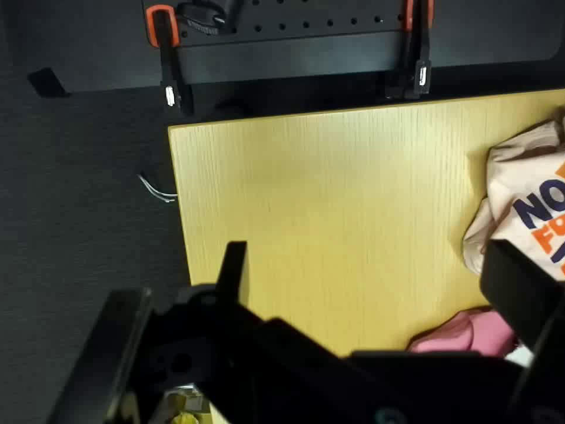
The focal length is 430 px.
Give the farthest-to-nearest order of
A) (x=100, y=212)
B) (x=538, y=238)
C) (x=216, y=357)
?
(x=100, y=212), (x=538, y=238), (x=216, y=357)

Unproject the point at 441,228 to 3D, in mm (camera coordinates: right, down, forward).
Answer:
(204, 21, 551)

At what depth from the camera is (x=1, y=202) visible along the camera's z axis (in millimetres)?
1384

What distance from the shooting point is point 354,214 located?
538 millimetres

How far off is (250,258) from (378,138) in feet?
0.71

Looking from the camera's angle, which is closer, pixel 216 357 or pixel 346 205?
pixel 216 357

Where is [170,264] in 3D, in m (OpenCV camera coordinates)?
(-0.375, 0.178, 1.466)

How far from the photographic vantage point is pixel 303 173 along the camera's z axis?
1.703 ft

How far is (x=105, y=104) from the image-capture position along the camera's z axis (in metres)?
1.32

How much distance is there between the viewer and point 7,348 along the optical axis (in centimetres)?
151.1

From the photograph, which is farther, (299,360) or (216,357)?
(216,357)

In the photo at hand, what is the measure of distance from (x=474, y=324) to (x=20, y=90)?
1366 millimetres

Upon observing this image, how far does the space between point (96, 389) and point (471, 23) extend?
54.8 centimetres

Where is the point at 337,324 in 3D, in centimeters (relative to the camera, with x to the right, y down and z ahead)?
(7.4, 15.0, 57.3)

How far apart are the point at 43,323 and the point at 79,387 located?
1649 millimetres

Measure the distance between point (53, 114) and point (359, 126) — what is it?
1.15 m

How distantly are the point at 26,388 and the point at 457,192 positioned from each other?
5.416 ft

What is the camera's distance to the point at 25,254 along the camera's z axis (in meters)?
1.43

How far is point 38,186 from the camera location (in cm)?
137.7

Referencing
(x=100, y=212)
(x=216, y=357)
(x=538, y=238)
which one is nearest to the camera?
(x=216, y=357)

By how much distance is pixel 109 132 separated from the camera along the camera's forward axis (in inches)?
52.99

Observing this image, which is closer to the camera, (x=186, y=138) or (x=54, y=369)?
(x=186, y=138)

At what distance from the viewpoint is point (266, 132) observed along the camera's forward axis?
50.3cm
